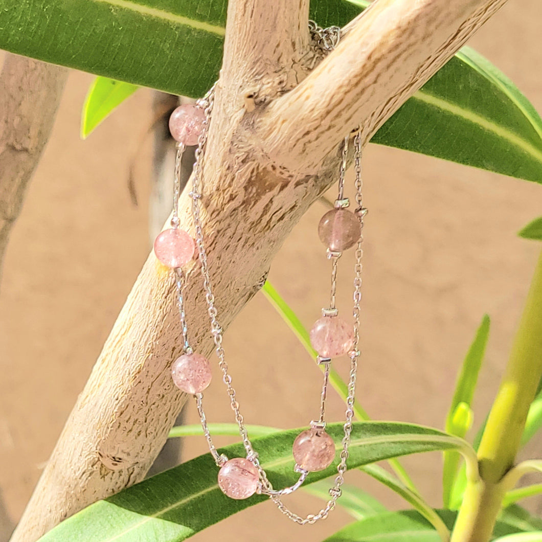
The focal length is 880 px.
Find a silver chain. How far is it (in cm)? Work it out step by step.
Pixel: (217, 332)
Edge pixels: (285, 514), (312, 21)
Span in pixels = √((312 − 285)² + (514 − 21)²) = 494 px
Real span ≈ 6.7 cm
Depth = focal length × real span / span in pixels = 880 × 6.7 / 494 = 11.9 cm
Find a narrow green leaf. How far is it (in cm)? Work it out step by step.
Pixel: (333, 373)
Edge pixels: (265, 282), (416, 492)
Span in pixels = √((416 − 265)² + (492 − 282)²) = 259 px
Real span ≈ 4.9 cm
Depth = focal length × real span / span in pixels = 880 × 4.9 / 259 = 16.6 cm
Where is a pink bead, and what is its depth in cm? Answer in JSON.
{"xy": [332, 336], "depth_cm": 12.5}
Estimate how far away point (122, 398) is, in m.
0.118
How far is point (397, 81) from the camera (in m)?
0.096
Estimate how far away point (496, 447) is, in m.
0.140
